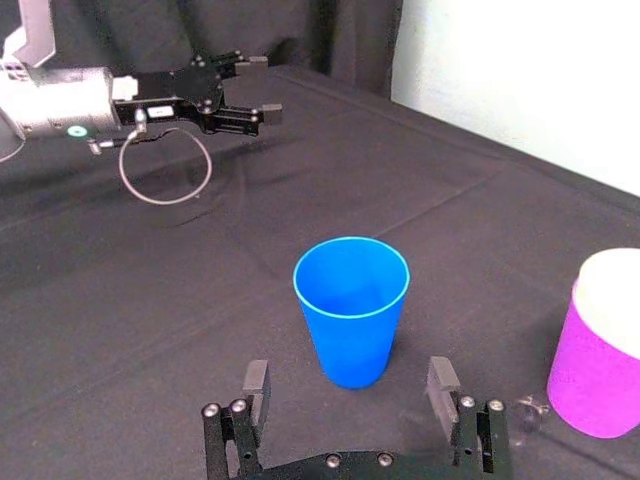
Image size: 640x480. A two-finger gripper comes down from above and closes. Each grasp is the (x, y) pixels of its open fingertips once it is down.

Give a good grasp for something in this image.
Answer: [[281, 311], [423, 307]]

